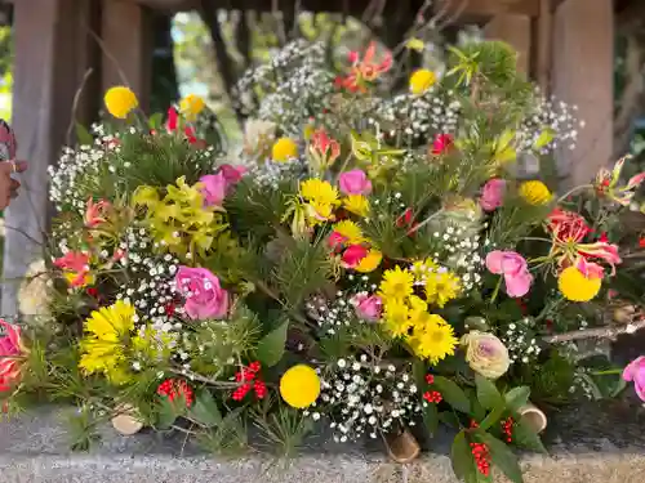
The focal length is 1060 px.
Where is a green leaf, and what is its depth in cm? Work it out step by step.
Pixel: (272, 345)
Opposite edges: (263, 363), (285, 322)
Size in pixels = √((285 − 263)² + (363 − 322)²) = 47 px
Physical size ≈ 5.5 cm
Depth = focal length × physical size ÷ size in pixels = 1060 × 5.5 ÷ 47 = 124.0 cm
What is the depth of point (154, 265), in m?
1.307
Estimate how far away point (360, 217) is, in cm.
134.3
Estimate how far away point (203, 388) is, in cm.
125.4
